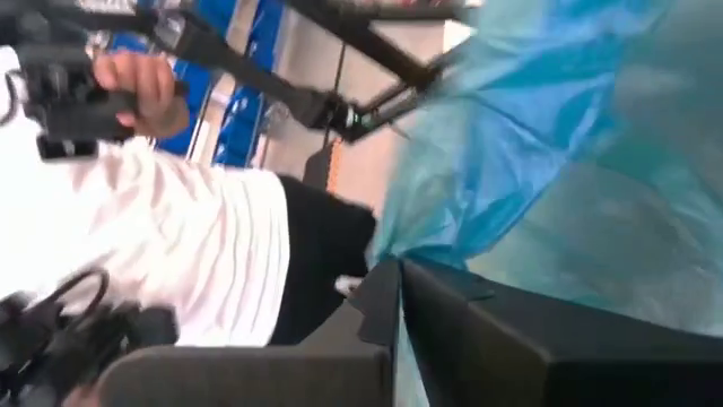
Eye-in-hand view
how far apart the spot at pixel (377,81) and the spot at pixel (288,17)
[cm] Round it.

219

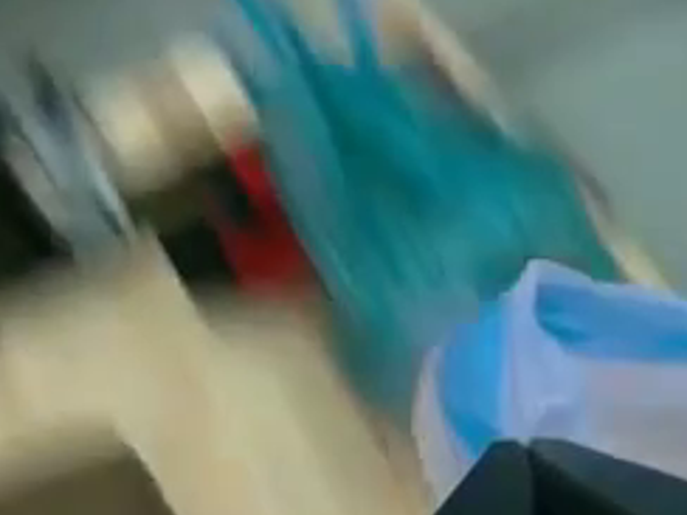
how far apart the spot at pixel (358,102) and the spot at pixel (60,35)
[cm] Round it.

188

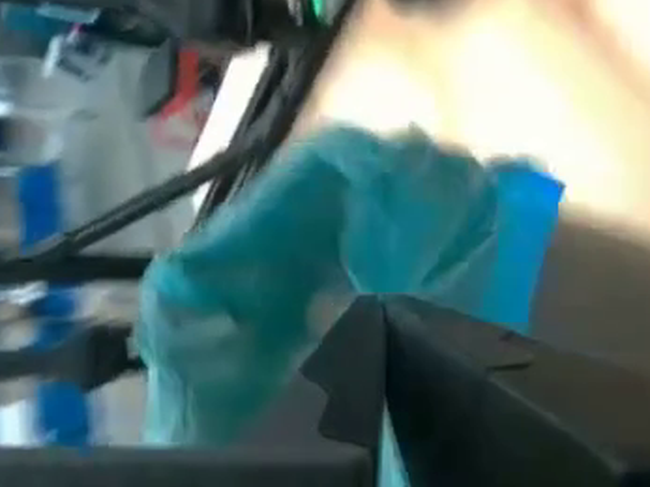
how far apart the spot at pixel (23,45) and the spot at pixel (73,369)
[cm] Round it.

229

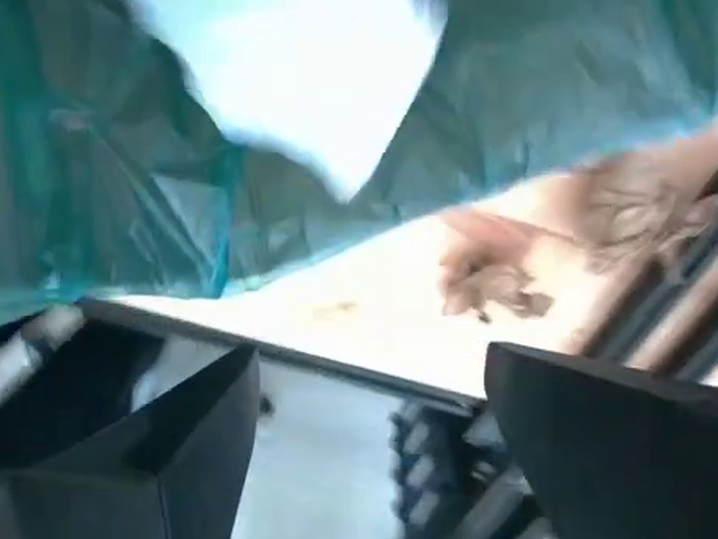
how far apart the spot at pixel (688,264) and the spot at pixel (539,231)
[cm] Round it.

9

